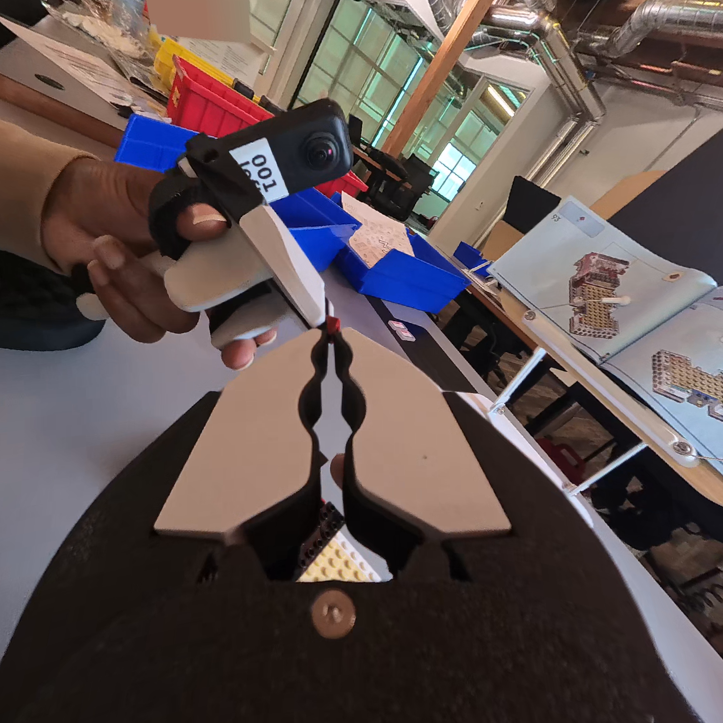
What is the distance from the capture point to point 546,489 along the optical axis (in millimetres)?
74

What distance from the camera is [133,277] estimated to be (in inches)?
7.09

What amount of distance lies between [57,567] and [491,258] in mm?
2400

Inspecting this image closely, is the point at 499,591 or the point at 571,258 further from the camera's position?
the point at 571,258

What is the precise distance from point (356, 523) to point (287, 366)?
0.156 ft

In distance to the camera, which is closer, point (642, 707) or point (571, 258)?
point (642, 707)

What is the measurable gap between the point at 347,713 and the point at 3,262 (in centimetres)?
33.6

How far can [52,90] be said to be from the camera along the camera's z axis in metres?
0.483

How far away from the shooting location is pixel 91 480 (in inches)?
7.49

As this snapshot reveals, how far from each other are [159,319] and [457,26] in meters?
5.092

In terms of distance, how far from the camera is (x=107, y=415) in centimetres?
22.2

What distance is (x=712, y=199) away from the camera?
417 mm

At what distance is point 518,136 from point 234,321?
567.6cm

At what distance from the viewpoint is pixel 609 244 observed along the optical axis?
448mm

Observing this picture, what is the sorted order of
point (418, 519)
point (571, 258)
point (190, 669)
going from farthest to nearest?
point (571, 258) > point (418, 519) > point (190, 669)

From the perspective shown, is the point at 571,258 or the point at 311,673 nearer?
the point at 311,673

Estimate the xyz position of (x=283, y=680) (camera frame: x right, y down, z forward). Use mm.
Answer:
(-10, 38, 44)

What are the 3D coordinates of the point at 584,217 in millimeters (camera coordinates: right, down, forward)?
(265, -174, 463)

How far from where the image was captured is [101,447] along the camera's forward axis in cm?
20.6

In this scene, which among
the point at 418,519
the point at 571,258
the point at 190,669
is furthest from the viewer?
the point at 571,258

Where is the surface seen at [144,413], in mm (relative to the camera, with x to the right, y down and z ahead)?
(-150, 35, 238)

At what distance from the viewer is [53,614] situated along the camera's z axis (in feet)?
0.164

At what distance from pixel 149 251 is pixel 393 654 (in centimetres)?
21.8
